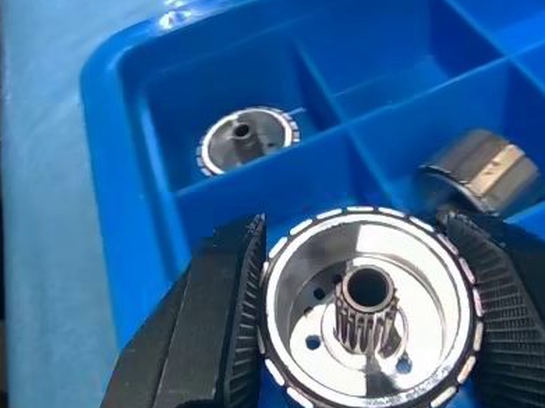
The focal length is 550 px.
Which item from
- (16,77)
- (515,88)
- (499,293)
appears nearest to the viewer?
(499,293)

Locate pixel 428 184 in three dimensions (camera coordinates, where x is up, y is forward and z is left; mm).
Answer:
(6, 159, -46)

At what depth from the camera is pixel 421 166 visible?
160mm

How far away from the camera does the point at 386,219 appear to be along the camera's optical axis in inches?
3.64

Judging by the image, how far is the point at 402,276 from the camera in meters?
0.089

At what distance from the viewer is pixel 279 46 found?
186 mm

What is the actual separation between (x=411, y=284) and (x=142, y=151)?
9.4 centimetres

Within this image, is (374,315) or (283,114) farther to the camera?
(283,114)

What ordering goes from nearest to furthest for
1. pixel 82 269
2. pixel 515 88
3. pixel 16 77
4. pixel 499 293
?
pixel 499 293 → pixel 515 88 → pixel 82 269 → pixel 16 77

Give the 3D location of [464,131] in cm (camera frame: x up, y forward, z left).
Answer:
(2.2, 16.3, -5.8)

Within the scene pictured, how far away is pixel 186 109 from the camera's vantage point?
18.8cm

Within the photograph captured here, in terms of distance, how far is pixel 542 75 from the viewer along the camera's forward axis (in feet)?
0.562

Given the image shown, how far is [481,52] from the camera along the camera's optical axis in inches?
7.02

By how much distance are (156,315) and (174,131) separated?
12.6 centimetres

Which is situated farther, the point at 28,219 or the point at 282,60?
the point at 28,219

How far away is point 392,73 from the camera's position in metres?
0.211

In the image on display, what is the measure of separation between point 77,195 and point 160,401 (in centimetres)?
18.5

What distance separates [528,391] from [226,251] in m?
0.046

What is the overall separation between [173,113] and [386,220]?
0.114m

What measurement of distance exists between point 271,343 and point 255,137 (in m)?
0.108

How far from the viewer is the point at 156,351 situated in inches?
2.66

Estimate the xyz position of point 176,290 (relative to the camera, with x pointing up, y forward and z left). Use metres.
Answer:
(-0.012, 0.077, 0.013)

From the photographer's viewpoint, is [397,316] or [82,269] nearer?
[397,316]
